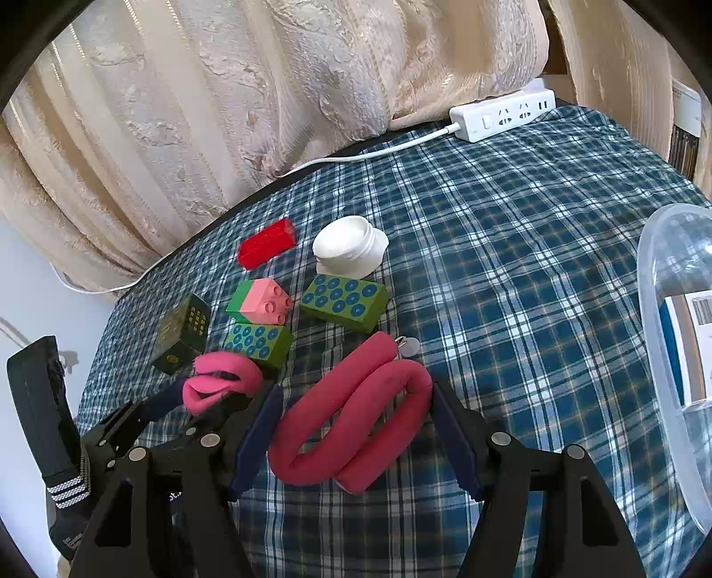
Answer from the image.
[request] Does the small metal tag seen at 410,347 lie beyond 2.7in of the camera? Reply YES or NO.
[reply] YES.
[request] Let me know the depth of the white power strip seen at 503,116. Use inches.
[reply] 9.5in.
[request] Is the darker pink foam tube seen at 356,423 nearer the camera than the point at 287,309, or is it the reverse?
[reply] The darker pink foam tube seen at 356,423.
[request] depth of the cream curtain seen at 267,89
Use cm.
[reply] 27.9cm.
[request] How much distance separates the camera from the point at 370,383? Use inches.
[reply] 4.3in.
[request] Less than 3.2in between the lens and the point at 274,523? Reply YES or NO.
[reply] NO.
